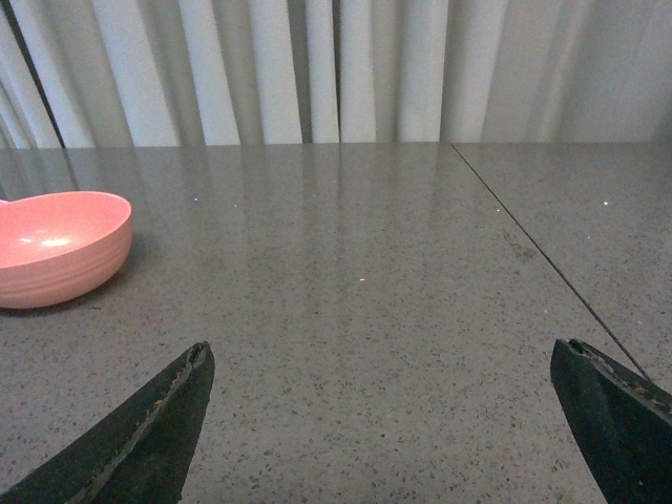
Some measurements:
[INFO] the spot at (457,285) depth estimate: 33.9 centimeters
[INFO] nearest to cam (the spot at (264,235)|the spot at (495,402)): the spot at (495,402)
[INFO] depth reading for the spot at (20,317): 30.3 centimeters
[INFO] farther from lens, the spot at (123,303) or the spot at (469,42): the spot at (469,42)
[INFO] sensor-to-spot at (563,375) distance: 9.6 centimeters
